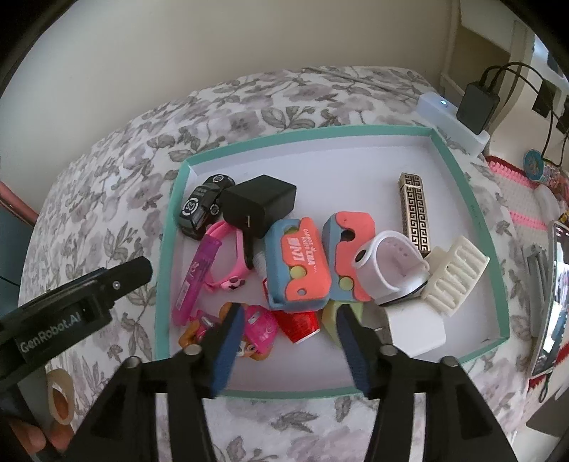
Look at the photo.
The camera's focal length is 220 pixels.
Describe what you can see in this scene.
A white tray with a teal rim sits on a cloth with a grey floral pattern. It holds a mix of small objects in pink, blue, orange, black, white and red. Black gripper parts show at the left and bottom of the view, and there are cables and other items at the right.

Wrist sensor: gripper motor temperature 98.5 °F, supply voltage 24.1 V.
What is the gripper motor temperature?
The gripper motor temperature is 98.5 °F.

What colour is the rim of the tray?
The rim of the tray is teal.

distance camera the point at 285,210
0.173 meters.

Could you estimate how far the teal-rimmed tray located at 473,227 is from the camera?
0.152 meters.

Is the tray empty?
No, the tray has many small objects in it.

